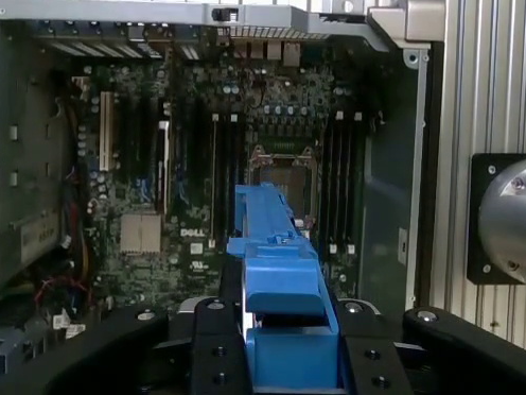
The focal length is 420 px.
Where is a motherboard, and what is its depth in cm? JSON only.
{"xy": [198, 152], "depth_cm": 47.0}
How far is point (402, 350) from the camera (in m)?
0.102
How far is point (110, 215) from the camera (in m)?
0.474
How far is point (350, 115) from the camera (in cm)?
47.0
